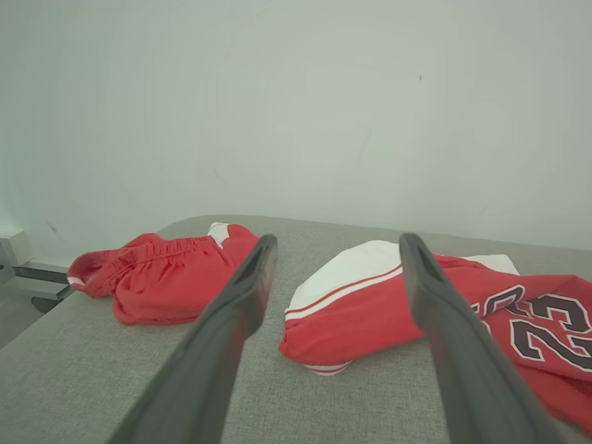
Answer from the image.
(1) So how far away from us is the garment at pixel column 358, row 308 in this picture?
Solution: 24.9 cm
(2) Let me know the depth of the spot at column 57, row 344.
Solution: 28.5 cm
(3) Does the spot at column 244, row 300 appear deeper in the image than the spot at column 130, row 360? (Y/N)
Solution: N
(4) Where along the depth axis is the spot at column 239, row 216, counting from the camera?
Solution: 55.3 cm
(5) What distance is there between the garment at pixel column 358, row 308 and the spot at column 130, row 360?
Solution: 19.7 cm
